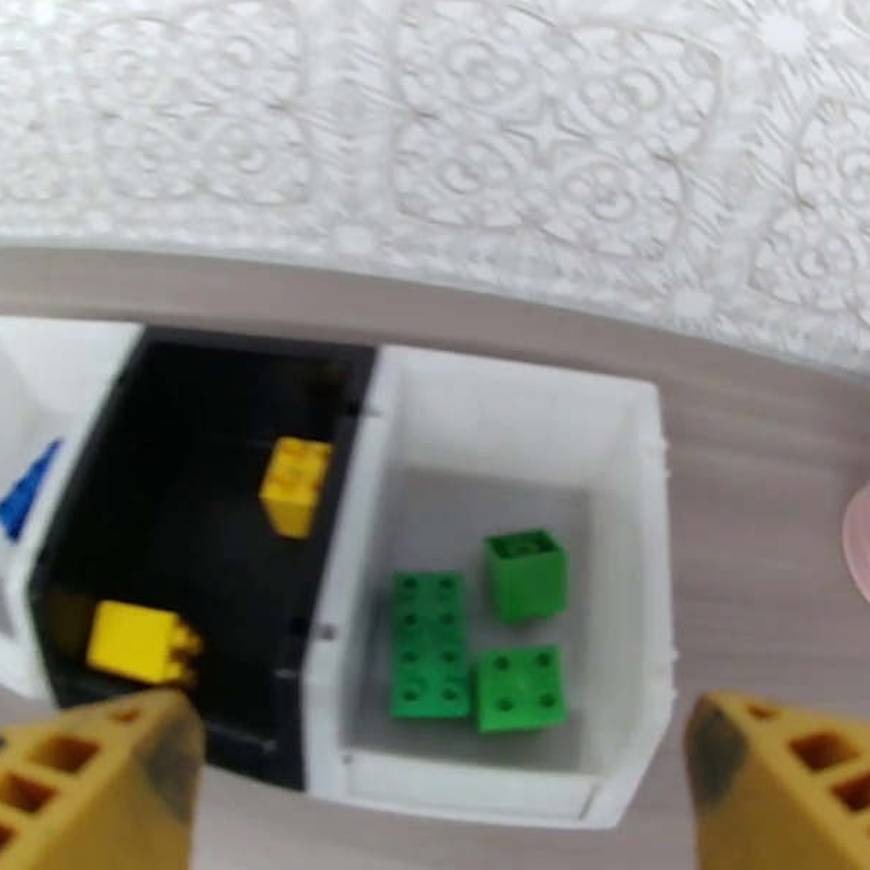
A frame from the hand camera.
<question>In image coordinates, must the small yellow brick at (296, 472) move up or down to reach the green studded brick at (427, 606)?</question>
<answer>Down</answer>
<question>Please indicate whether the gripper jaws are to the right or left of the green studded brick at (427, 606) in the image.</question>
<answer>Right</answer>
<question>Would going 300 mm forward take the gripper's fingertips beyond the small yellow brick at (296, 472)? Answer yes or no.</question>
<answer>Yes</answer>
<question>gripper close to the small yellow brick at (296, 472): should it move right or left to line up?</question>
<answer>Left</answer>
